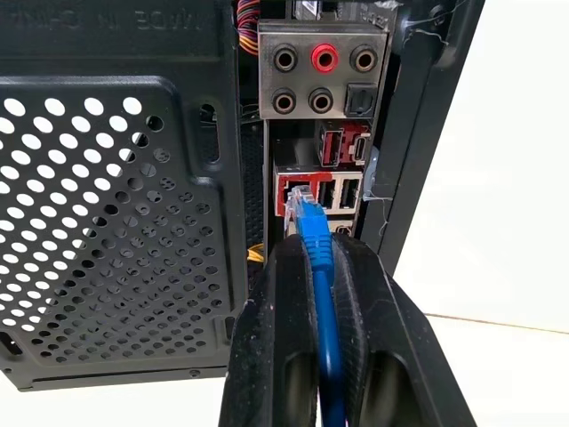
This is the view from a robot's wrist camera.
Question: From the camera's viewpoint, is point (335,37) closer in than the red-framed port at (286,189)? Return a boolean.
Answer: True

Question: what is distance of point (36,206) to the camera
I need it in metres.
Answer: 0.12 m.

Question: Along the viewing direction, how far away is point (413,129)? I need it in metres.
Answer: 0.13 m.

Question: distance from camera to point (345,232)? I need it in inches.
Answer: 6 in.

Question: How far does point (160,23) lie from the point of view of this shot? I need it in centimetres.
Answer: 9 cm.

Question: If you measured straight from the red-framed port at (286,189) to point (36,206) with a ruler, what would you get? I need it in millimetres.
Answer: 92 mm.

